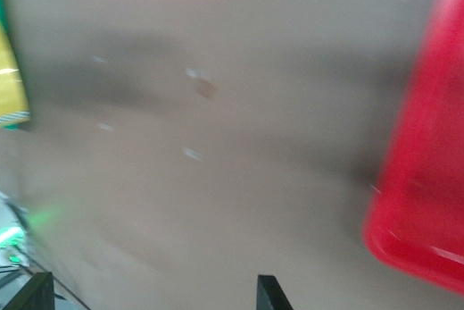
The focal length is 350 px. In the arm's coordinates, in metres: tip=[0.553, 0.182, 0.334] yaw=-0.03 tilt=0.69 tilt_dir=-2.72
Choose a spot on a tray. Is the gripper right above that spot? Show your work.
Tray: at (430, 172)
Spot straight below the gripper: (335, 116)
Offset right in the image: about 0.107 m
Offset up in the image: about -0.046 m
Image right, in the arm's axes = (cos(yaw), sin(yaw)) = (cos(-0.03), sin(-0.03)) = (1.000, -0.030)
Image up, in the arm's axes = (-sin(yaw), cos(yaw)) = (0.030, 1.000)
Move = offset right * image right + offset up * image up = 0.107 * (1.000, -0.030) + (-0.046) * (0.030, 1.000) = (0.106, -0.049) m
Target = tip + move = (0.553, 0.182) + (0.106, -0.049) = (0.659, 0.133) m
Length of the move = sqrt(0.106^2 + (-0.049)^2) = 0.117 m
Lined up (within 0.02 m)? 0.117 >= 0.02, so no
